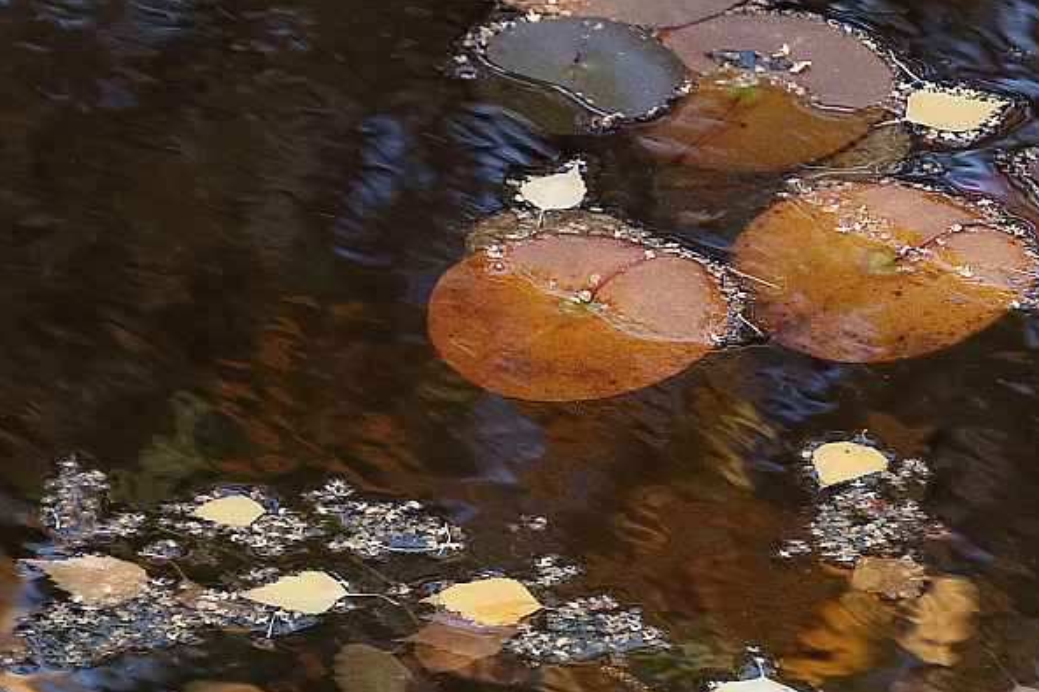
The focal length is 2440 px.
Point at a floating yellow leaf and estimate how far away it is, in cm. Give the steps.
Location: (95, 579)
Edge pixels: (34, 564), (148, 584)
Apparent size = sqrt((148 - 34)^2 + (584 - 564)^2) = 116 px
Actual size: about 4.4 cm
Depth = focal length * actual size / apparent size = 2440 * 4.4 / 116 = 92.6 cm
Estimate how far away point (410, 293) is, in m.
1.04
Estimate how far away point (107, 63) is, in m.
1.13
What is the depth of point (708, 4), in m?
1.17
